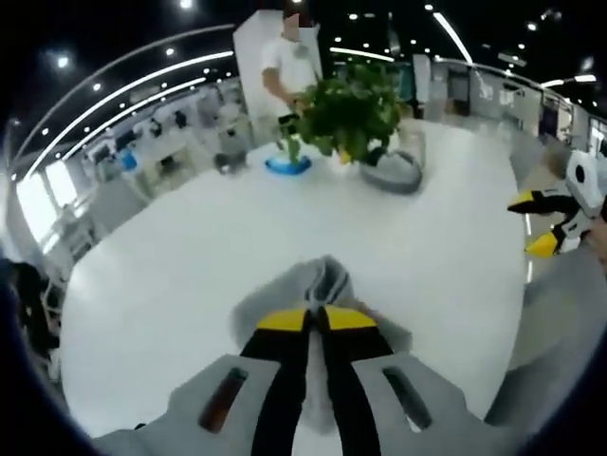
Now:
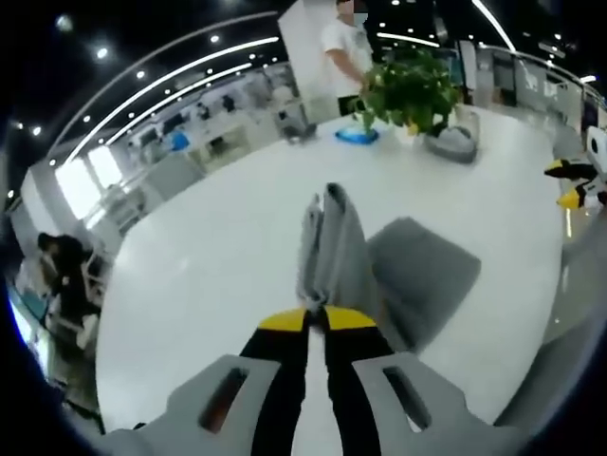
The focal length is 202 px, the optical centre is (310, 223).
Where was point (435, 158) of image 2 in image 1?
[372, 188]
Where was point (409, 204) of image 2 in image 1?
[330, 254]
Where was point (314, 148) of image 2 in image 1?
[243, 179]
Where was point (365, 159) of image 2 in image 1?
[292, 193]
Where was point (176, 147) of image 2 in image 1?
[128, 166]
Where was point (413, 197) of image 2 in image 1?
[338, 243]
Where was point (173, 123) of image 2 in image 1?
[126, 139]
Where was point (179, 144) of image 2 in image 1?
[130, 164]
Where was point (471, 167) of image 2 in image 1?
[414, 197]
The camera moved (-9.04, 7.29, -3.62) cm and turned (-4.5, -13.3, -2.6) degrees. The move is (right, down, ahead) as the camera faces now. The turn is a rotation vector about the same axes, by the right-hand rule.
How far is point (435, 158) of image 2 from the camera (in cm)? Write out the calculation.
Same point in image 1: (372, 188)
Lens distortion: too large to triangulate
Depth ≈ 52.4 cm
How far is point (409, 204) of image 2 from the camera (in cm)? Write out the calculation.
Same point in image 1: (330, 254)
Lens distortion: too large to triangulate
Depth ≈ 39.9 cm
